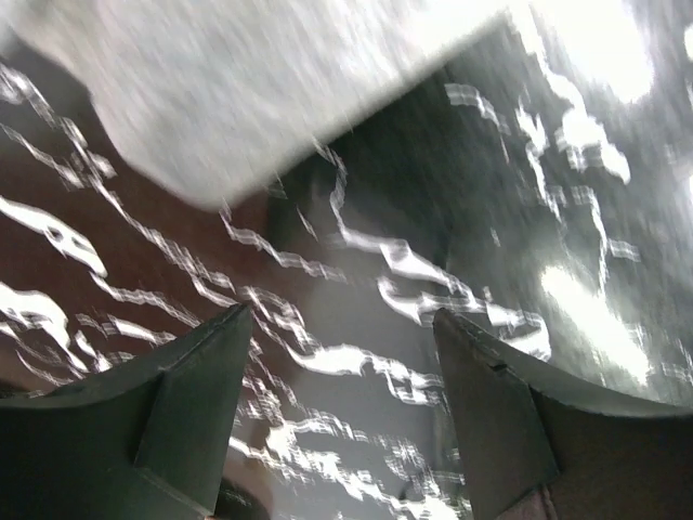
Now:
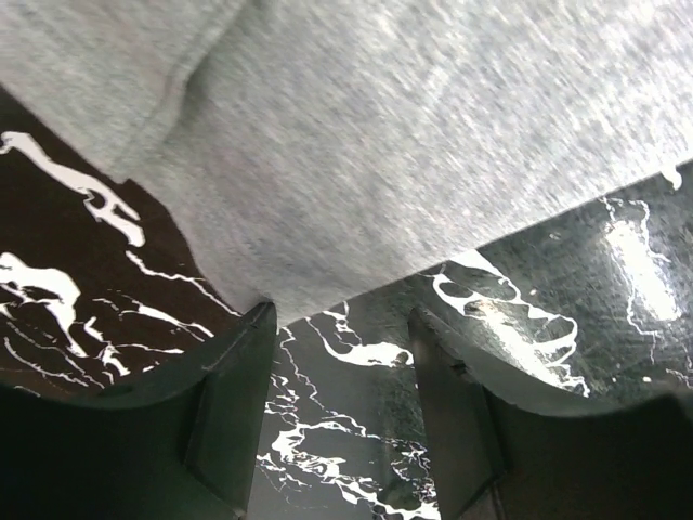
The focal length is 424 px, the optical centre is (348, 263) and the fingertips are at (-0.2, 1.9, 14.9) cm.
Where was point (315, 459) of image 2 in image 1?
[311, 457]
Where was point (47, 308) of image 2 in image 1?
[45, 331]
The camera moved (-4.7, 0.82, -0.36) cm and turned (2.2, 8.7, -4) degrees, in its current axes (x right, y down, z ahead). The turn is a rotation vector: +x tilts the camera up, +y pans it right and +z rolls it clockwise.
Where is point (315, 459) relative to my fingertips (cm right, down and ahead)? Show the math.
Same point in image 1: (311, 457)
Lens distortion: small
Without the rotation = (311, 457) rotated by (-2.2, -8.7, 4) degrees = (229, 477)
Shift in x = 229 - 315 = -86 px
Pixels from centre = 229 - 348 = -119 px
Depth = (focal length * move right - pixels from centre * move ahead) / shift = (424 * (-4.7) - (-119) * (-0.36)) / (-86) = (-1992.8 - 42.84) / (-86) = -2035.64 / (-86) = 23.7 cm
Right of the camera = (x - centre x) * depth / focal length = (315 - 348) * 23.7 / 424 = -1.8 cm
Down from the camera = (y - centre y) * depth / focal length = (459 - 263) * 23.7 / 424 = 11.0 cm
From the fingertips = (right, down, depth) - fingertips = (-1.8, 11.0, 23.7) - (-0.2, 1.9, 14.9) = (-1.6, 9.1, 8.8) cm
Between the fingers? no
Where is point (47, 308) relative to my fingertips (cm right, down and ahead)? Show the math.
Same point in image 1: (45, 331)
Lens distortion: small
Without the rotation = (45, 331) rotated by (-2.2, -8.7, 4) degrees = (-73, 331)
Shift in x = -73 - 47 = -120 px
Pixels from centre = -73 - 348 = -421 px
Depth = (focal length * move right - pixels from centre * move ahead) / shift = (424 * (-4.7) - (-421) * (-0.36)) / (-120) = (-1992.8 - 151.56) / (-120) = -2144.36 / (-120) = 17.9 cm
Right of the camera ≈ -12.9 cm
Down from the camera ≈ 1.9 cm
From the fingertips = (right, down, depth) - fingertips = (-12.9, 1.9, 17.9) - (-0.2, 1.9, 14.9) = (-12.7, 0.0, 3.0) cm
Between the fingers? no
